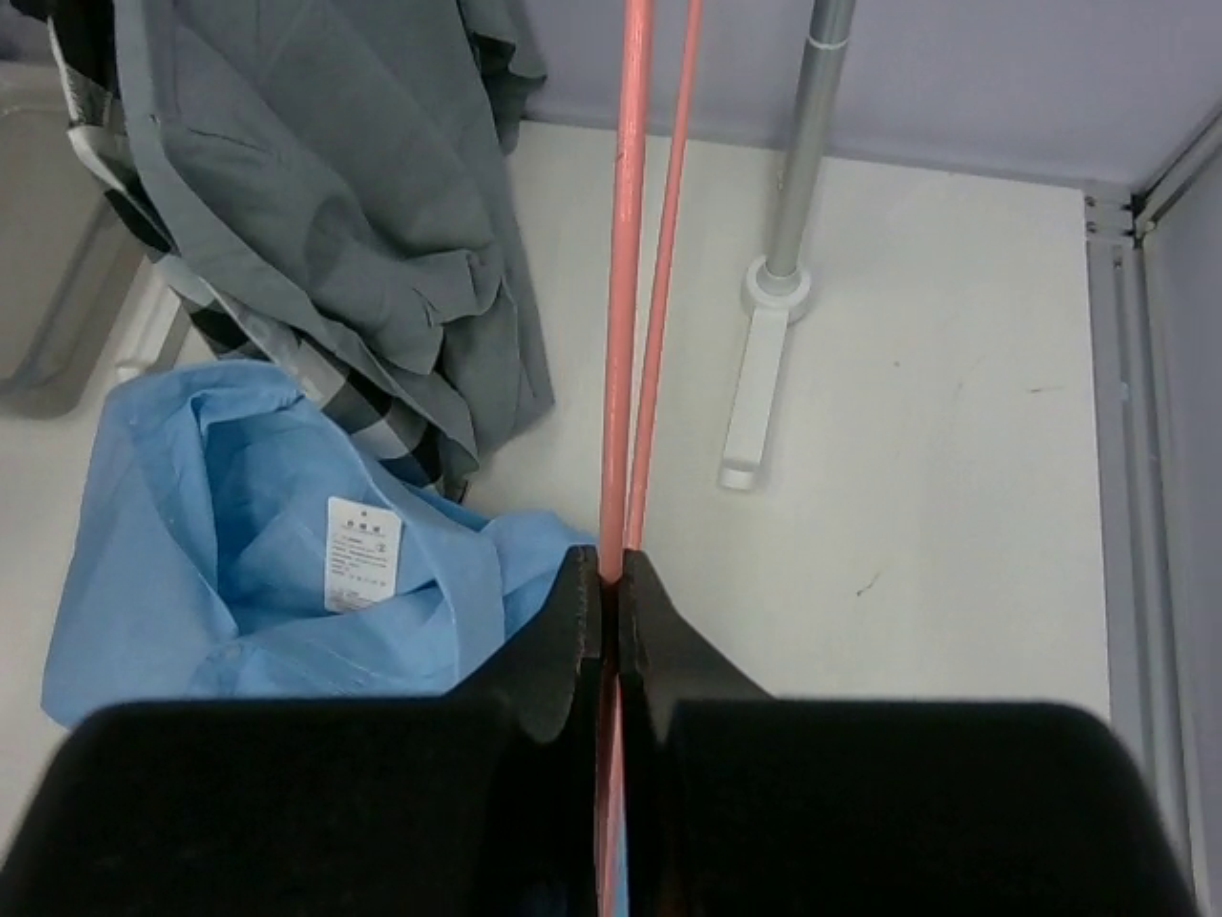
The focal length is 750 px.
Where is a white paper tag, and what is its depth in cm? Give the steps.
Pixel: (363, 533)
Edge pixels: (327, 553), (398, 557)
Span in pixels = sqrt((398 - 327)^2 + (557 - 553)^2) = 71 px
Physical span ≈ 4.9 cm
Depth = focal length * physical span / span in pixels = 750 * 4.9 / 71 = 51.8 cm
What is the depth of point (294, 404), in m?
0.483
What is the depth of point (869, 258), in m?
0.659
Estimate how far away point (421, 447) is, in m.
0.491
